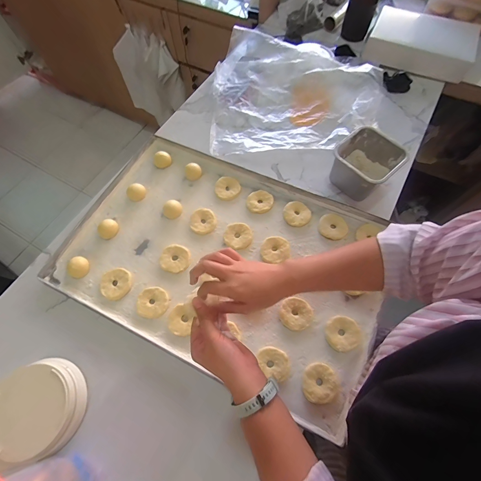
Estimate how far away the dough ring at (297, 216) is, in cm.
56.4
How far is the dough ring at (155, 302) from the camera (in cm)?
49.8
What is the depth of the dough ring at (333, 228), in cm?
54.9
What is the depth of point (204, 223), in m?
0.562
